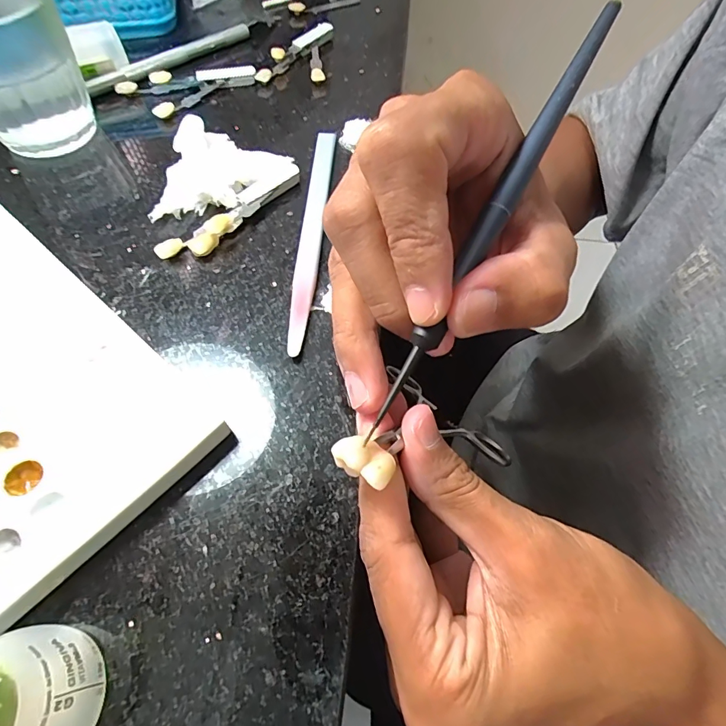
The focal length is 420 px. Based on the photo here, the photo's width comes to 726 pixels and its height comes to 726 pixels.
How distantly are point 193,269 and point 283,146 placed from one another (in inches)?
3.58

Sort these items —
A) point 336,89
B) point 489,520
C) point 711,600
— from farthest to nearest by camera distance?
point 336,89 > point 711,600 > point 489,520

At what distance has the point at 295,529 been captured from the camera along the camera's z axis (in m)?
0.130

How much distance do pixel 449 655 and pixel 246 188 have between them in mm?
195

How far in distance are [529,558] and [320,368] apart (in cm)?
9.1

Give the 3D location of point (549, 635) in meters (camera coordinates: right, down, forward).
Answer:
(0.052, 0.075, 0.117)

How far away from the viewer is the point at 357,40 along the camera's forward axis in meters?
0.288

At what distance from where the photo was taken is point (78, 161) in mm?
215

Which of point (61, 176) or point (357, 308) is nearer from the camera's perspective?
point (357, 308)

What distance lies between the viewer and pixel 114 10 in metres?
0.265

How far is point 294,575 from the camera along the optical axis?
0.123 meters

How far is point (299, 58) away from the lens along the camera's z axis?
0.878 feet

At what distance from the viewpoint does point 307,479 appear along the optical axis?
13.8cm

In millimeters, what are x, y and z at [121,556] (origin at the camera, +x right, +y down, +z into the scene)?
(-71, 57, 124)

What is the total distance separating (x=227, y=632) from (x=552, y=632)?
3.53 inches

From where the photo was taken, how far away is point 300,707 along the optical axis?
108mm

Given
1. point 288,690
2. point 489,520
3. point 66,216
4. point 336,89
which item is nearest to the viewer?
point 288,690

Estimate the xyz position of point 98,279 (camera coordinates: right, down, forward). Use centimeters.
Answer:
(-11.0, -3.5, 17.6)

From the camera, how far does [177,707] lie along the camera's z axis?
107 mm

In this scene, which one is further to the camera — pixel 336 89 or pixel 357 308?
pixel 336 89

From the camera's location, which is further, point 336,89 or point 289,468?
point 336,89

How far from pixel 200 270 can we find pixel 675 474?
0.220m

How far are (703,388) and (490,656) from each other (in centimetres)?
13.5
